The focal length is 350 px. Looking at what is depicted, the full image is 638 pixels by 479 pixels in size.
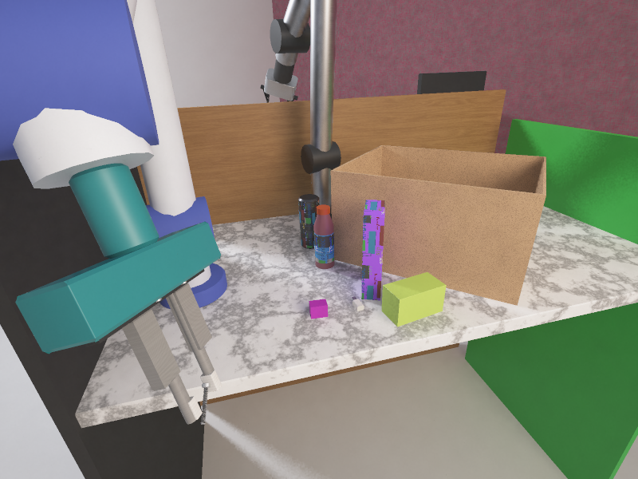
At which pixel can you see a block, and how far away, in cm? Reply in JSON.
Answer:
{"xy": [318, 308], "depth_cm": 63.9}

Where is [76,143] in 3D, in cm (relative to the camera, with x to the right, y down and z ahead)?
(-15.4, -6.1, 22.1)

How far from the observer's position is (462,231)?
65.8cm

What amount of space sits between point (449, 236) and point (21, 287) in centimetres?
66.3

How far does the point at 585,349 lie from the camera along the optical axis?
103.9 centimetres

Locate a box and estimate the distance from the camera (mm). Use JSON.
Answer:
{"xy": [372, 249], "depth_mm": 643}

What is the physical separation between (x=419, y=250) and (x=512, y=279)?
0.576 ft

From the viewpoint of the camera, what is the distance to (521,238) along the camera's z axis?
2.000 feet

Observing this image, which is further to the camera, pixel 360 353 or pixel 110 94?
pixel 360 353

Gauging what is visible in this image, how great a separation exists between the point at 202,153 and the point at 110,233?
2.874 ft

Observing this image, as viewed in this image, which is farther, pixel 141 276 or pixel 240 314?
pixel 240 314

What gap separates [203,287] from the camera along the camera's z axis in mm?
691

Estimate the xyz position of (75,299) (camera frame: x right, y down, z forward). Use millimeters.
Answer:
(-137, 34, 195)

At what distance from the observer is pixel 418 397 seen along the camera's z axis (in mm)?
1477

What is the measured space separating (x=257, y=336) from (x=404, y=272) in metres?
0.345

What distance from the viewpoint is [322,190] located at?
1.022 m

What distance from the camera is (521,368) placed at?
4.299 feet

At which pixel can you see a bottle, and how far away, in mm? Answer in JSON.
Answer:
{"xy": [324, 238], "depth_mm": 772}

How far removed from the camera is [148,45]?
554 millimetres
